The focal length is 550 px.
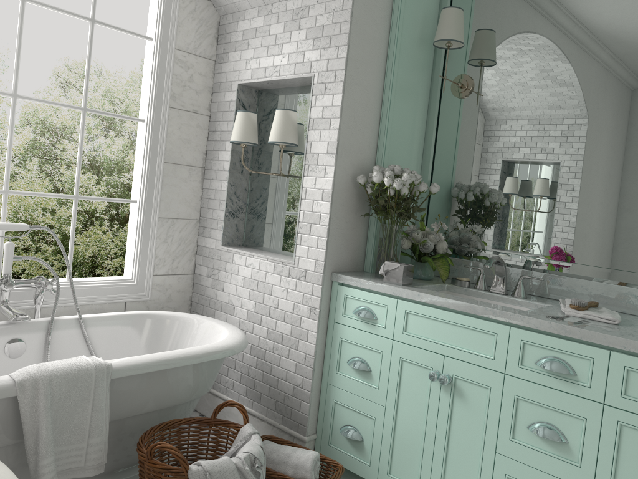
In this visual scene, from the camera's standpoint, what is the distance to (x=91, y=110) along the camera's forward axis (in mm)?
3283

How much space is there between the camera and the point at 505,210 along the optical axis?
3.21 m

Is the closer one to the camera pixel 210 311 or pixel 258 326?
pixel 258 326

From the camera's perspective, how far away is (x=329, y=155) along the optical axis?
3.09m

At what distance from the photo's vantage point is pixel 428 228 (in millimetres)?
3262

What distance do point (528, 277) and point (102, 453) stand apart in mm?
2190

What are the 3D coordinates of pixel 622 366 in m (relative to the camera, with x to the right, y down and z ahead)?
(1.16, 0.58, 2.12)

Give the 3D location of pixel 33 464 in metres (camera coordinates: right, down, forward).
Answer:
(-1.06, 0.92, 2.05)

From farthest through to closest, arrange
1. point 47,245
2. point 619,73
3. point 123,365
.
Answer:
point 47,245 → point 619,73 → point 123,365

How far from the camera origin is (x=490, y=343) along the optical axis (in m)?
2.48

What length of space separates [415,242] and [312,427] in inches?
47.5

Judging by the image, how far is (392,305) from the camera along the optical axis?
2.85 m

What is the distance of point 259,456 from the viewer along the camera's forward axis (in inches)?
87.3

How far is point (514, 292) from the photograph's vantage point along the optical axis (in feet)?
9.62

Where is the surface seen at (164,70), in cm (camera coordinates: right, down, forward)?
(-100, -94, 357)

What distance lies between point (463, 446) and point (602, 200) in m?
1.43

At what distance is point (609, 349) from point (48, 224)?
781cm

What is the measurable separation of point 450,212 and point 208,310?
5.72 ft

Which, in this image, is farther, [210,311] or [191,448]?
[210,311]

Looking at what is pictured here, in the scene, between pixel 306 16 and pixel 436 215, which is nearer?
pixel 306 16

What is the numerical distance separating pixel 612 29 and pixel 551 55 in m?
0.32

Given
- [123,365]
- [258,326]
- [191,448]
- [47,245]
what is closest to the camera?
[123,365]

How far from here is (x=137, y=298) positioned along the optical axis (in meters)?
3.59
